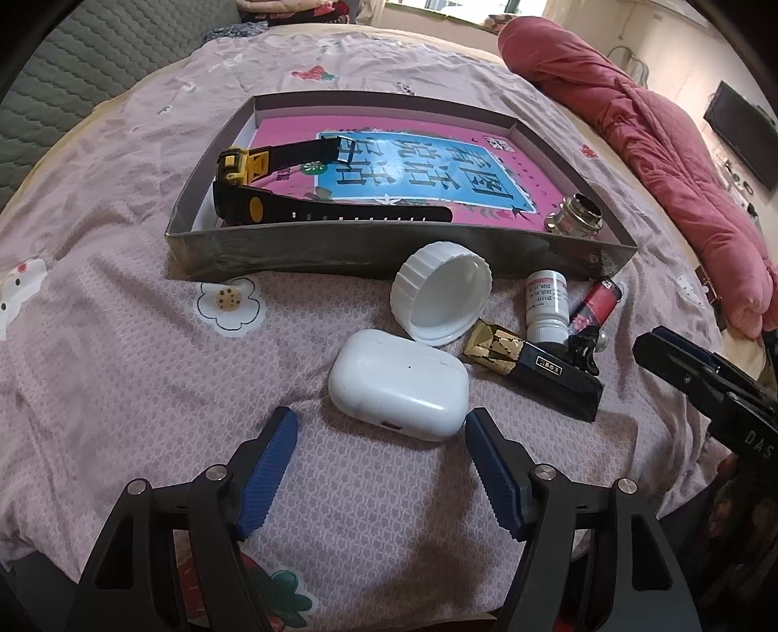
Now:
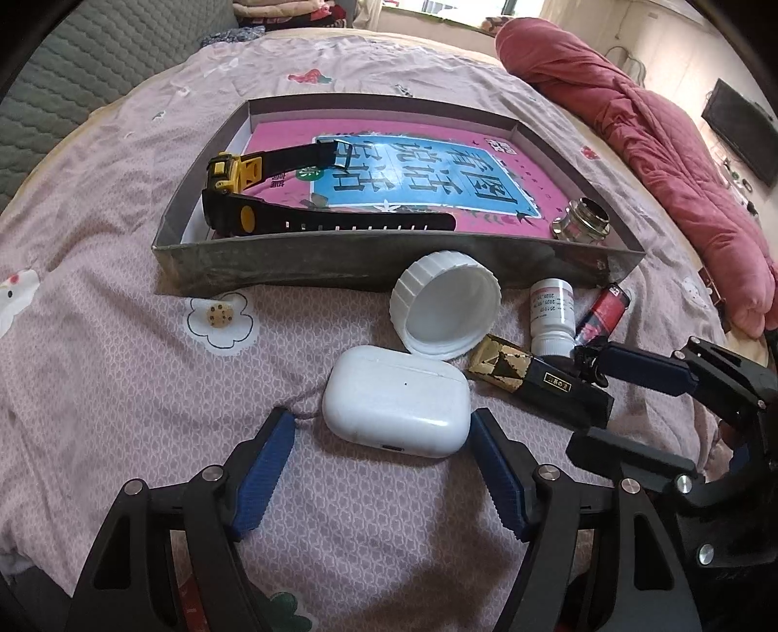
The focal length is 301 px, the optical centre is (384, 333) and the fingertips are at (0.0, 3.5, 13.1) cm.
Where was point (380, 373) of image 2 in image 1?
[383, 358]
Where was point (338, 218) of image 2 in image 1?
[341, 210]
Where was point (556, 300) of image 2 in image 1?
[552, 290]
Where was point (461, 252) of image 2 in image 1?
[457, 243]
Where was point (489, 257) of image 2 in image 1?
[484, 248]
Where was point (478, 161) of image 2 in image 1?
[476, 158]
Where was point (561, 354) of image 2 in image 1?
[555, 341]
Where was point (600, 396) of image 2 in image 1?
[592, 384]
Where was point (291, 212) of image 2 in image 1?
[298, 203]
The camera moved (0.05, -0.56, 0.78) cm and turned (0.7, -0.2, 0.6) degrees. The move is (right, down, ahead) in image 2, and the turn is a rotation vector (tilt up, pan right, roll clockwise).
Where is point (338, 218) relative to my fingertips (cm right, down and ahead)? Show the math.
In image 1: (341, 210)
Lens distortion: small
Corrected for the turn = (341, 210) rotated by (-0.7, 0.2, -0.6) degrees = (341, 215)
Parallax in x = 341 − 338 = 3 px, too small to triangulate
Estimated depth ≈ 12.1 cm
Right of the camera ≈ -2.0 cm
Down from the camera ≈ -4.9 cm
From the fingertips = (right, down, depth) − fingertips = (-2.0, -4.9, 12.1) − (0.0, 3.5, 13.1) = (-2.0, -8.4, -1.0) cm
Between the fingers? no
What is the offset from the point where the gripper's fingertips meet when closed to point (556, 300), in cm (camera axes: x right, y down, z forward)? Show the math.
In image 1: (552, 290)
Lens distortion: too large to triangulate
Estimated depth ≈ 14.3 cm
Right of the camera ≈ 9.3 cm
Down from the camera ≈ -1.8 cm
From the fingertips = (right, down, depth) − fingertips = (9.3, -1.8, 14.3) − (0.0, 3.5, 13.1) = (9.3, -5.3, 1.2) cm
Between the fingers? no
